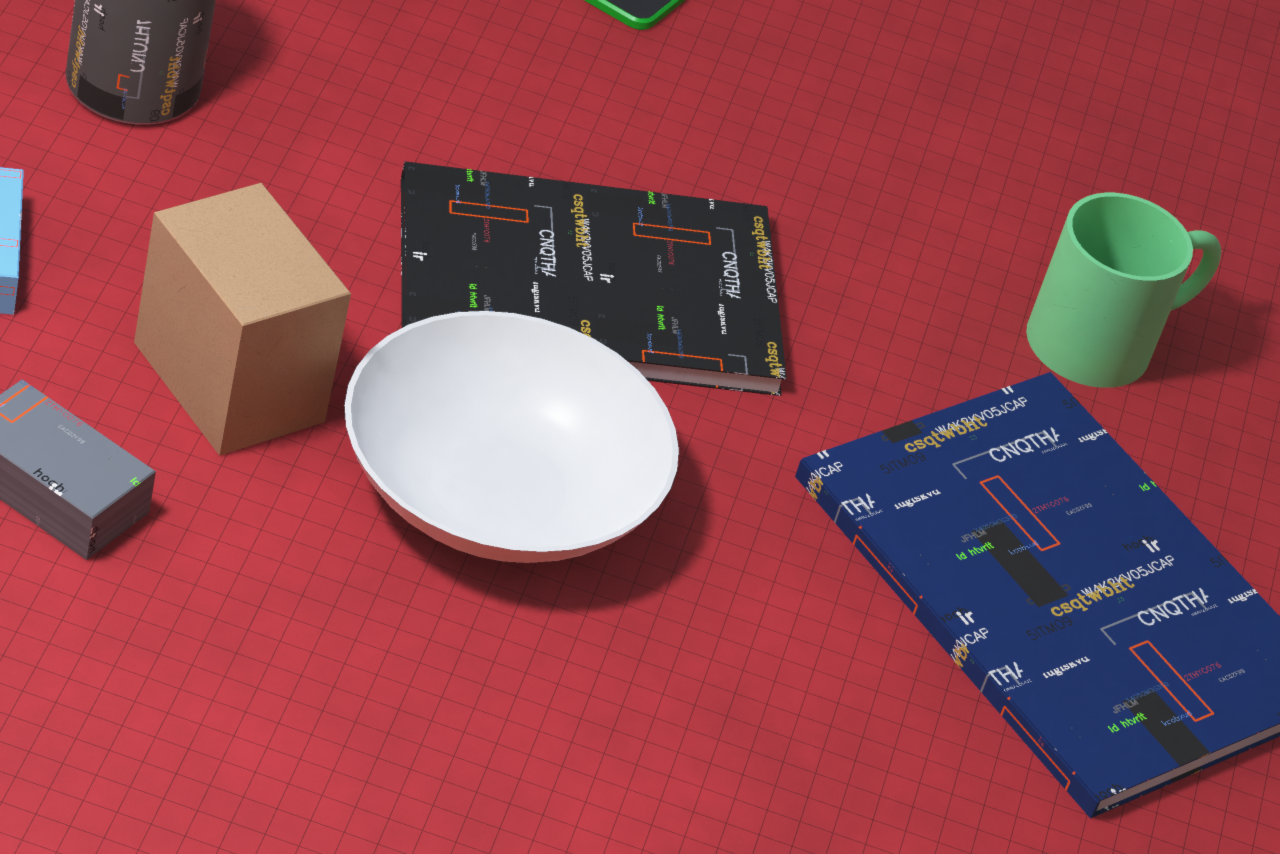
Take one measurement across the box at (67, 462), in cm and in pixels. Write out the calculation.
Actual size ≈ 5.3 cm
Opposite edges: (29, 519), (91, 428)
Size in pixels = √((91 − 29)² + (519 − 428)²) = 110 px
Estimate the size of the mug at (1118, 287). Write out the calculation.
Actual size ≈ 10.5 cm
Opposite edges: (1073, 380), (1159, 206)
Size in pixels = √((1159 − 1073)² + (380 − 206)²) = 194 px
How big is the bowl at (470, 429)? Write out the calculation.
Actual size ≈ 16.7 cm
Opposite edges: (345, 406), (676, 469)
Size in pixels = √((676 − 345)² + (469 − 406)²) = 337 px
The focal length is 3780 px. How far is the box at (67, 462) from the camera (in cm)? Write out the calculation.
Depth = focal length × actual size ÷ size in pixels = 3780 × 5.3 ÷ 110 = 182.1 cm
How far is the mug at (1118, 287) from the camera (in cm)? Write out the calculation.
Depth = focal length × actual size ÷ size in pixels = 3780 × 10.5 ÷ 194 = 204.6 cm
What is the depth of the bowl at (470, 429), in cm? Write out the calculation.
Depth = focal length × actual size ÷ size in pixels = 3780 × 16.7 ÷ 337 = 187.3 cm
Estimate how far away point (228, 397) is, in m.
1.85
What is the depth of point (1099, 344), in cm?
203.2
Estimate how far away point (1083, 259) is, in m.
2.01
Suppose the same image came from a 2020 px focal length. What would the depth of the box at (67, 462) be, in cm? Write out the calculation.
Depth = focal length × actual size ÷ size in pixels = 2020 × 5.3 ÷ 110 = 97.3 cm
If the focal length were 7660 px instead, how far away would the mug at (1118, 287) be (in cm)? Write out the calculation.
Depth = focal length × actual size ÷ size in pixels = 7660 × 10.5 ÷ 194 = 414.6 cm
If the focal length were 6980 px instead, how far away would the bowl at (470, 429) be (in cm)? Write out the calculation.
Depth = focal length × actual size ÷ size in pixels = 6980 × 16.7 ÷ 337 = 345.9 cm
